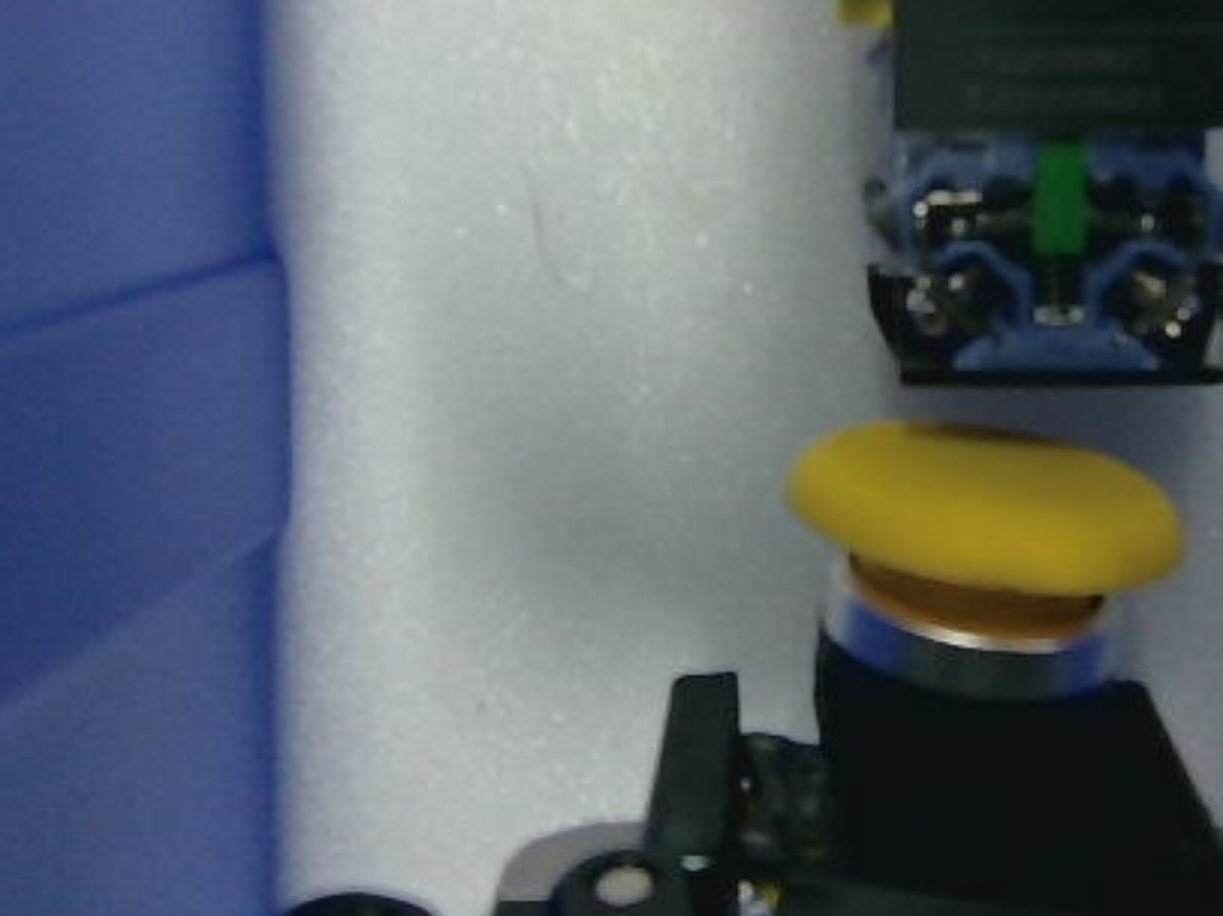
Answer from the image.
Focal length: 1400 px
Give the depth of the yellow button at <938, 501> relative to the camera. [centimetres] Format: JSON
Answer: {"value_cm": 14.5}
